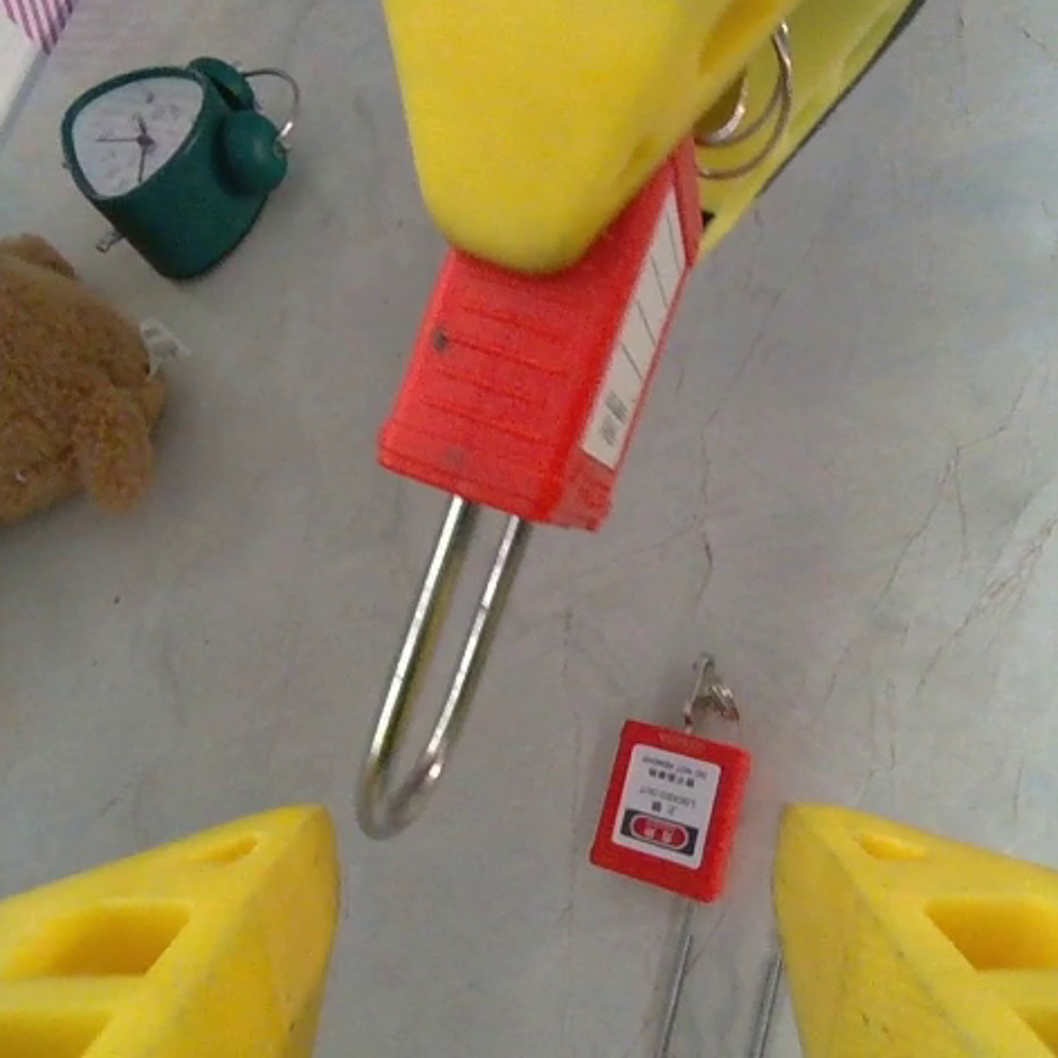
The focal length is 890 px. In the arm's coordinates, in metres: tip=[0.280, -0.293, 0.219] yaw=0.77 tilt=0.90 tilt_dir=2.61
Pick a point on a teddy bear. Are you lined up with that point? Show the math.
Teddy bear: at (3, 394)
Going straight down, the gripper lands at: (757, 878)
Offset right in the picture ~ -0.250 m
Offset up in the picture ~ 0.170 m
Picture right, in the arm's axes = (cos(yaw), sin(yaw)) = (cos(0.77), sin(0.77)) = (0.718, 0.696)
Picture up, in the arm's axes = (-sin(yaw), cos(yaw)) = (-0.696, 0.718)
Move = offset right * picture right + offset up * picture up = -0.250 * (0.718, 0.696) + 0.170 * (-0.696, 0.718) = (-0.298, -0.052) m
New position = tip + move = (0.280, -0.293) + (-0.298, -0.052) = (-0.018, -0.345) m
Length of the move = sqrt((-0.298)**2 + (-0.052)**2) = 0.303 m
Lined up (within 0.02 m)? 0.303 >= 0.02, so no
